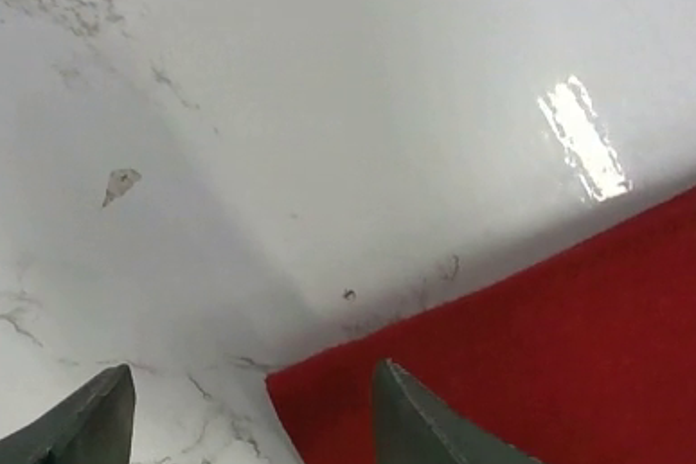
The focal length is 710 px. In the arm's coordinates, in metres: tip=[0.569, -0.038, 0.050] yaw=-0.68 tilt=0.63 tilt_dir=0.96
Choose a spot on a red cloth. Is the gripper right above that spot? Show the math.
Red cloth: pixel (644, 360)
Spot straight below the gripper: (256, 334)
Offset right in the image ~ 0.096 m
Offset up in the image ~ -0.006 m
Image right, in the arm's axes = (cos(yaw), sin(yaw)) = (cos(-0.68), sin(-0.68)) = (0.778, -0.629)
Image up, in the arm's axes = (-sin(yaw), cos(yaw)) = (0.629, 0.778)
Move = offset right * image right + offset up * image up = 0.096 * (0.778, -0.629) + (-0.006) * (0.629, 0.778) = (0.071, -0.065) m
Goal = tip + move = (0.569, -0.038) + (0.071, -0.065) = (0.640, -0.103) m
Distance to move = sqrt(0.071**2 + (-0.065)**2) = 0.096 m
Lined up (within 0.02 m)? 0.096 >= 0.02, so no
